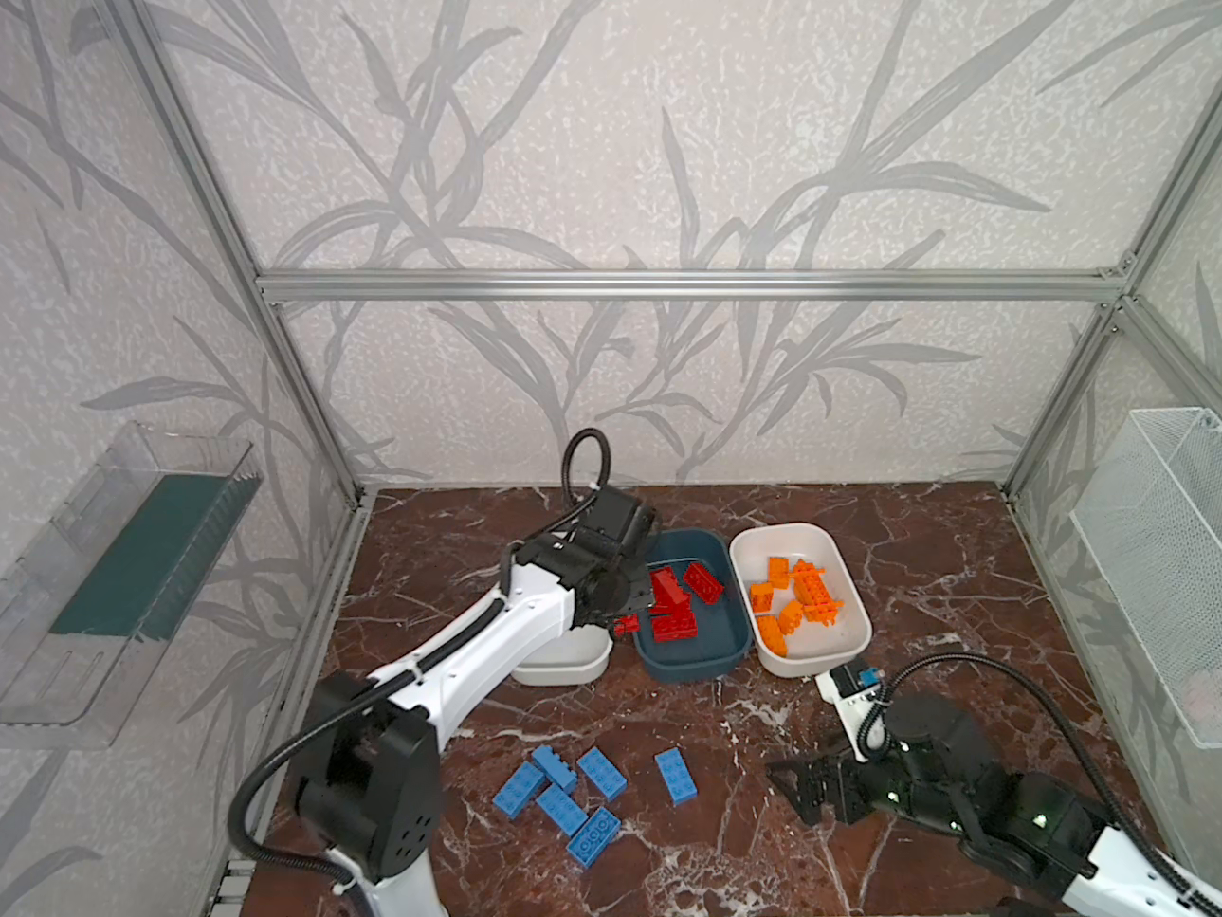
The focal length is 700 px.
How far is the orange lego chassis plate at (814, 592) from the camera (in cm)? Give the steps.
Opposite edges: (796, 559), (831, 624)
Actual span ≈ 11.2 cm
Span in pixels = √((831 - 796)² + (624 - 559)²) = 74 px
Distance = focal length · actual span / span in pixels = 700 · 11.2 / 74 = 105.9 cm
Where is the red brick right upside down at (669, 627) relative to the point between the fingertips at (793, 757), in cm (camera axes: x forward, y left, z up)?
26.4, 12.9, 11.1
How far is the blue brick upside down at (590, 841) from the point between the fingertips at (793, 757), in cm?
27.1
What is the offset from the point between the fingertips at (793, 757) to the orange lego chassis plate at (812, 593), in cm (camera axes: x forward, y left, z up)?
27.9, -8.4, 16.0
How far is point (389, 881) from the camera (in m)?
0.48
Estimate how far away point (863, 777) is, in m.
0.66
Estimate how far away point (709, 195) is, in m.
0.89
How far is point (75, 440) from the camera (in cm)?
68.7
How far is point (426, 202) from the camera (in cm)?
89.5
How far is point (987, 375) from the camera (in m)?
1.11
